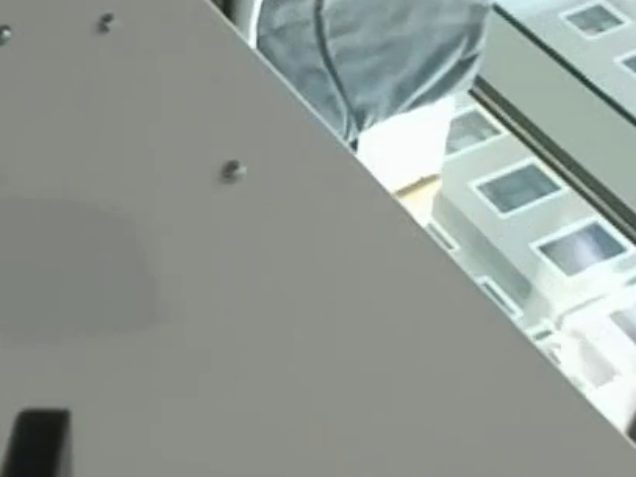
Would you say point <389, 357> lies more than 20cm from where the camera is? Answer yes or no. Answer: Yes
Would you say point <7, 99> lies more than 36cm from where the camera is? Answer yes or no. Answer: Yes
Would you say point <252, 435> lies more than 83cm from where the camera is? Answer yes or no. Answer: No
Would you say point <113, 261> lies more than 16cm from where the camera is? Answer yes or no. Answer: Yes
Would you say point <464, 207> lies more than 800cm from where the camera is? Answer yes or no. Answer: No
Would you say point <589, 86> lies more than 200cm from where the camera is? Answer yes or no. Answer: Yes
